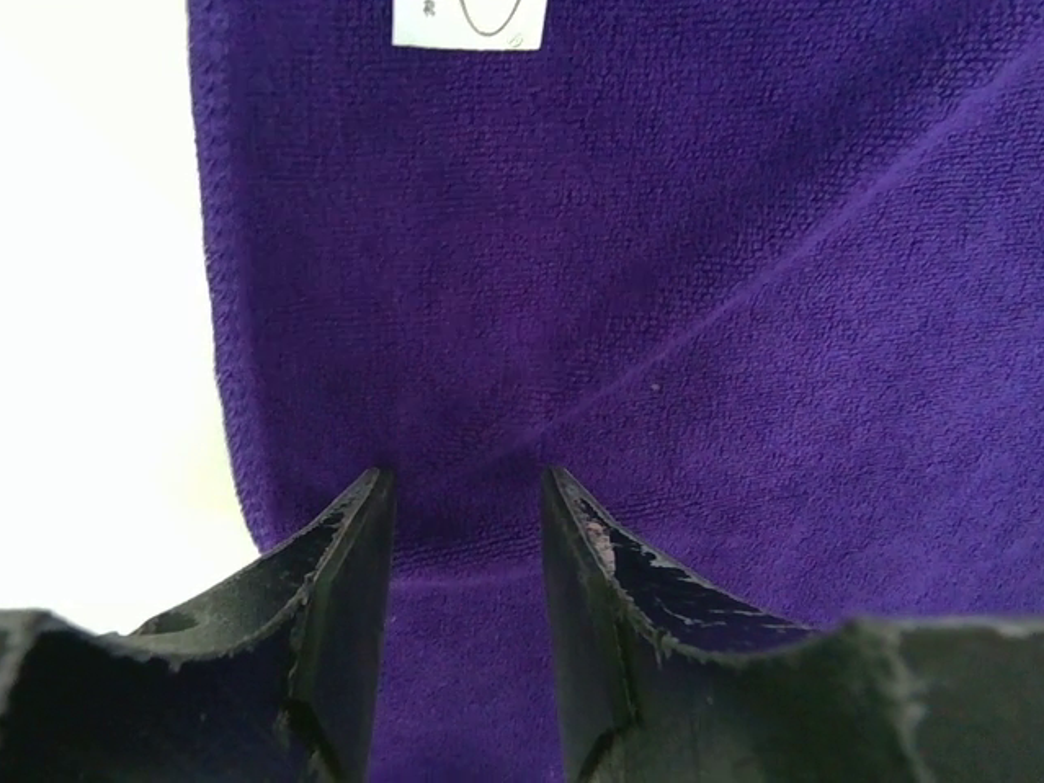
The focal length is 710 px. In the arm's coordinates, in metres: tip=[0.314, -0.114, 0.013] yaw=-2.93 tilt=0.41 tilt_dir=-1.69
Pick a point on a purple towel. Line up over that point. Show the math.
Purple towel: pixel (719, 255)
Going straight down, the gripper lands at: (462, 473)
Error right in the image ~ 0.049 m
Error up in the image ~ 0.047 m
Image right, in the arm's axes = (cos(yaw), sin(yaw)) = (cos(-2.93), sin(-2.93)) = (-0.978, -0.210)
Image up, in the arm's axes = (-sin(yaw), cos(yaw)) = (0.210, -0.978)
Move = error right * image right + error up * image up = 0.049 * (-0.978, -0.210) + 0.047 * (0.210, -0.978) = (-0.038, -0.056) m
Target = tip + move = (0.314, -0.114) + (-0.038, -0.056) = (0.276, -0.170) m
Distance to move = sqrt((-0.038)**2 + (-0.056)**2) = 0.068 m
Lined up before moving (within 0.02 m)? 0.068 >= 0.02, so no
